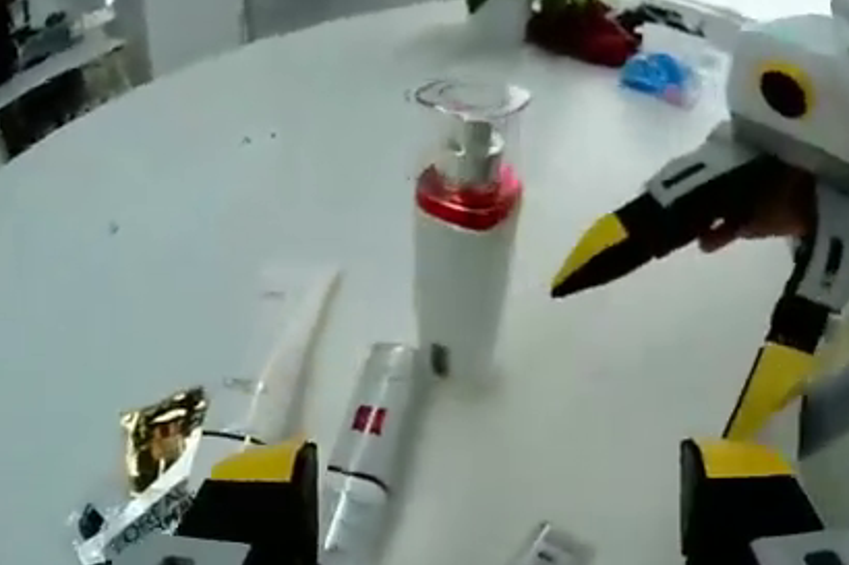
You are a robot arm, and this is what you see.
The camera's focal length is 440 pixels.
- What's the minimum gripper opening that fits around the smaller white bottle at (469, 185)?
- About 0.041 m
